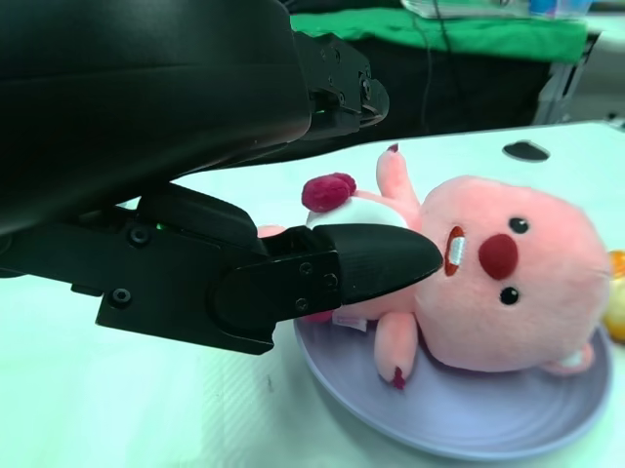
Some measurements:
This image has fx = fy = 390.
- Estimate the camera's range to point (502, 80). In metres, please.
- 0.825 m
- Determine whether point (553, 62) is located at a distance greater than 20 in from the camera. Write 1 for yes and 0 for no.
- 1
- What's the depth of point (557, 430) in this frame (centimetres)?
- 21.1 cm
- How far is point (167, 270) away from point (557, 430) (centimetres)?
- 23.0 cm
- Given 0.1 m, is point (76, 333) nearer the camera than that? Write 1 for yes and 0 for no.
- 0
